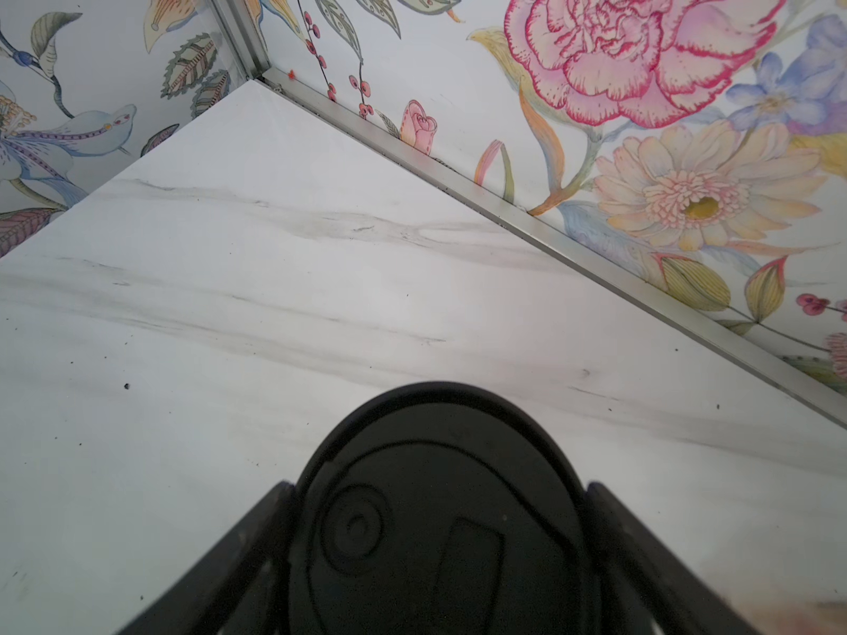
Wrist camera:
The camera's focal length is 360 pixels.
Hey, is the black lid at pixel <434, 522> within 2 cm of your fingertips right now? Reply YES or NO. YES
